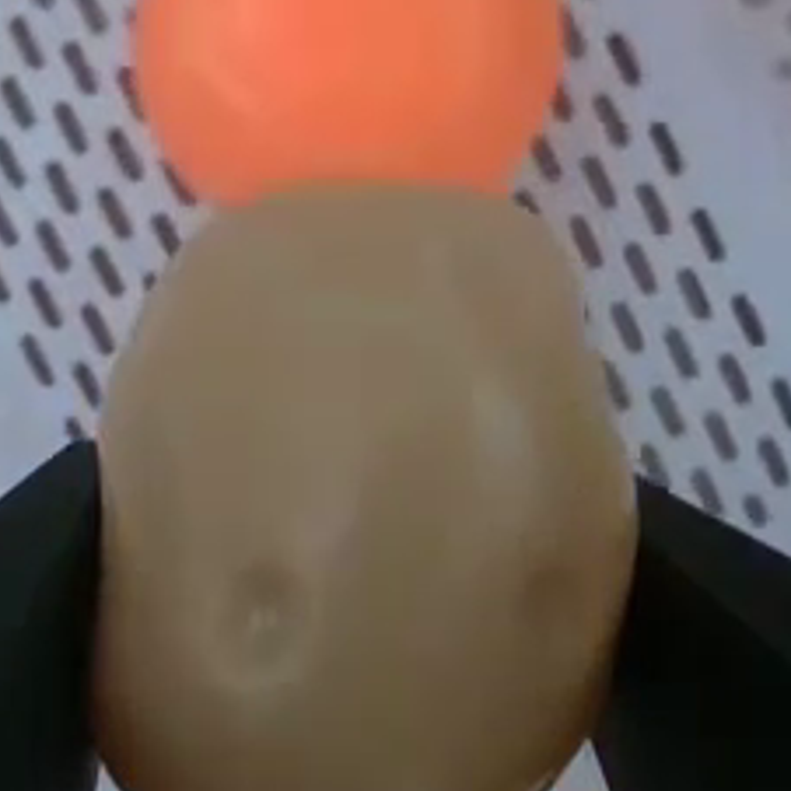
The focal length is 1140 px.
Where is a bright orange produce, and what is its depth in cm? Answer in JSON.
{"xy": [344, 29], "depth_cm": 12.0}
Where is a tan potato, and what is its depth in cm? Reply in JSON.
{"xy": [369, 530], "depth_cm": 7.1}
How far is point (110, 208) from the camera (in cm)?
16.8
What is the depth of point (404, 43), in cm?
12.1
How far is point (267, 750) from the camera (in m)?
0.070
